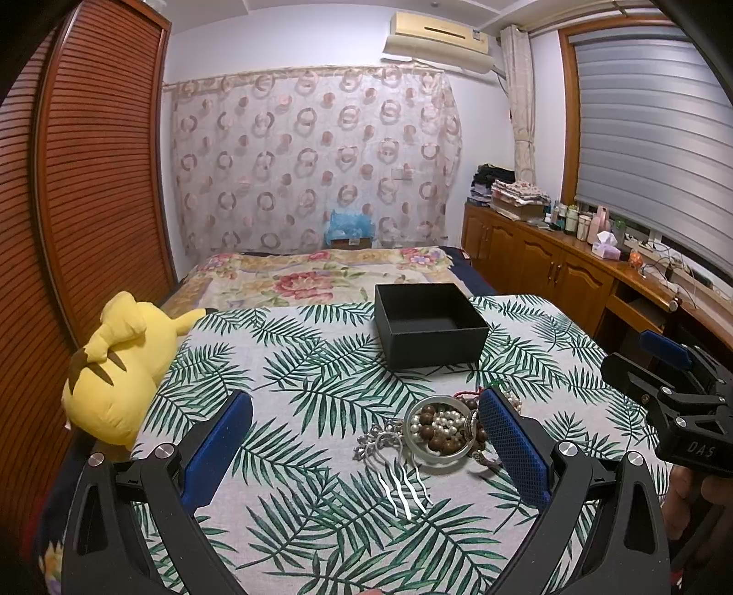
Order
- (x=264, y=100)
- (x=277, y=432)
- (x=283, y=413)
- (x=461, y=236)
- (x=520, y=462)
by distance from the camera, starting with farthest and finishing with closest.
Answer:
(x=461, y=236) > (x=264, y=100) > (x=283, y=413) > (x=277, y=432) > (x=520, y=462)

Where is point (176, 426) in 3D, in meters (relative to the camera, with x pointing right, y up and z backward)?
(-0.211, -0.128, -0.243)

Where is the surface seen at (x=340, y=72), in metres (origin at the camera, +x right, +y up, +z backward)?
(-0.191, 1.788, -1.532)

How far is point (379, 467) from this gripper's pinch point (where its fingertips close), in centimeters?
14.7

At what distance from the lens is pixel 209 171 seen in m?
1.729

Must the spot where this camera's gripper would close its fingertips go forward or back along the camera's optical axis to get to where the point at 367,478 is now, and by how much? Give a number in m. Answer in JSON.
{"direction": "forward", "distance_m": 0.089}

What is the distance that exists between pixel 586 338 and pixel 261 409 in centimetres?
52.6

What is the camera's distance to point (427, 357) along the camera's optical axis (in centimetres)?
33.9

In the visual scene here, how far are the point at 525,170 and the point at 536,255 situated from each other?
83.1cm

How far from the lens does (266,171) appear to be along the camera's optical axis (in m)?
1.832

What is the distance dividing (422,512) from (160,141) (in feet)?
8.614

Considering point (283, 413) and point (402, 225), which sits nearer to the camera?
point (283, 413)

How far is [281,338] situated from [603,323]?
1416 mm

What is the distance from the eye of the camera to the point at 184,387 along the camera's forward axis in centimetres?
29.4

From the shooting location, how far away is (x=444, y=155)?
6.398ft

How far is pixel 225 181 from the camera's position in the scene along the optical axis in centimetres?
179.9

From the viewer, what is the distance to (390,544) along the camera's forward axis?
0.164m

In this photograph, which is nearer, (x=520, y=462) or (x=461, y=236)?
(x=520, y=462)

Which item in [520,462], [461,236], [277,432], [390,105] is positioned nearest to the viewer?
[520,462]

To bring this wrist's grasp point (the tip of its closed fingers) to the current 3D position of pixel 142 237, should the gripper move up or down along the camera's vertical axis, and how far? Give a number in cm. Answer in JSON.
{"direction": "up", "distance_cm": 35.1}

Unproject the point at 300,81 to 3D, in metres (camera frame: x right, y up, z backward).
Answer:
(-0.487, 1.704, -1.524)

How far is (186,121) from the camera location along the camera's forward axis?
147.1 cm

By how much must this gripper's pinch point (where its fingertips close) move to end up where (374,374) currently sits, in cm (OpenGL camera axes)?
(1.1, -4.2, -20.7)

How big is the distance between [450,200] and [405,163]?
1.657 ft

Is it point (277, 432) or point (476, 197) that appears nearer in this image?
point (277, 432)

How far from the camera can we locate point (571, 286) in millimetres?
1192

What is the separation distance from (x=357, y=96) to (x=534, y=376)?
217.5cm
